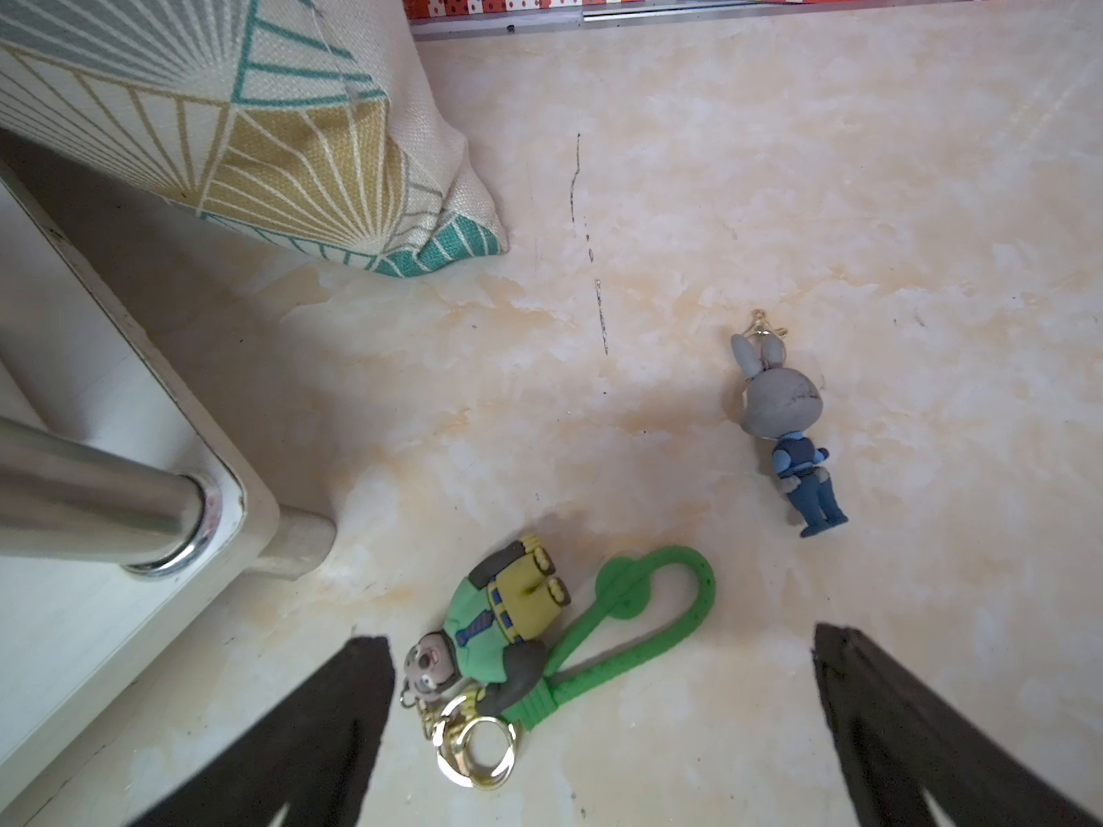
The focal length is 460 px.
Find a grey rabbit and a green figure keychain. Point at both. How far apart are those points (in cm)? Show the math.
Grey rabbit: at (782, 397), depth ≈ 19.0 cm
Green figure keychain: at (451, 725), depth ≈ 17.3 cm
Difference across the image ≈ 17.3 cm
Depth difference = 19.0 − 17.3 = 1.7 cm
Total distance = √(difference across the image² + depth difference²) = √(17.3² + 1.7²) = 17.4 cm
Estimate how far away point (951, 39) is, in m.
0.313
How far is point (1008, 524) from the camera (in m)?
0.195
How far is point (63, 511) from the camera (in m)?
0.111
